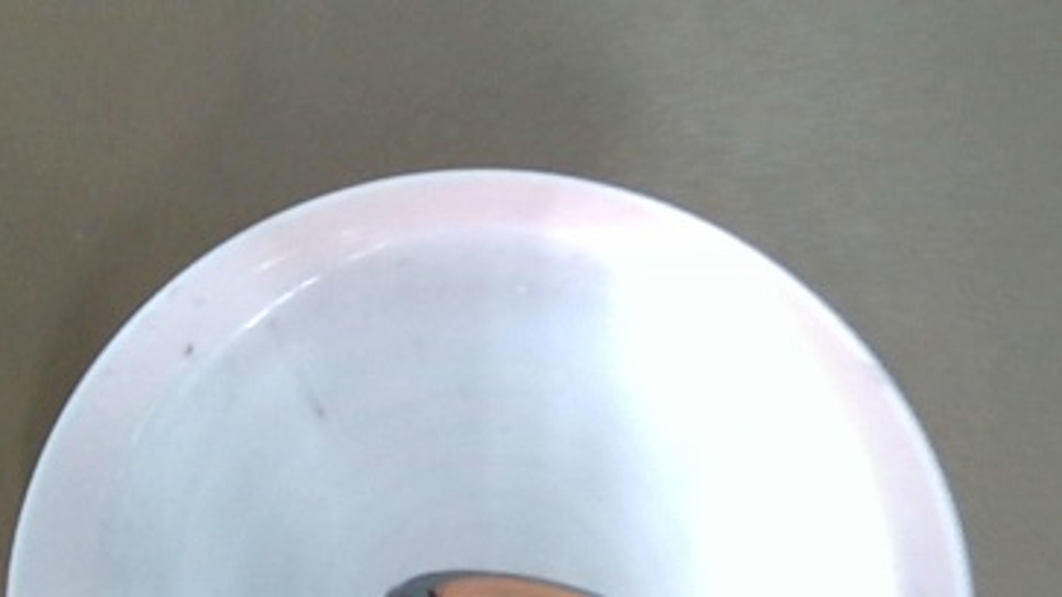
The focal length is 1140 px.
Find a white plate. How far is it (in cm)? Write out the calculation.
Position in the image: (542, 376)
Endpoints: (20, 525), (966, 583)
Apparent size = √((966 - 20)² + (583 - 525)²) = 948 px
Physical size ≈ 18.1 cm
Distance = focal length × physical size / apparent size = 1140 × 18.1 / 948 = 21.8 cm
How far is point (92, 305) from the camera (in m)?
0.223
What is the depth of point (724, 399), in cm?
21.8
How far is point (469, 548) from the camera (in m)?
0.224
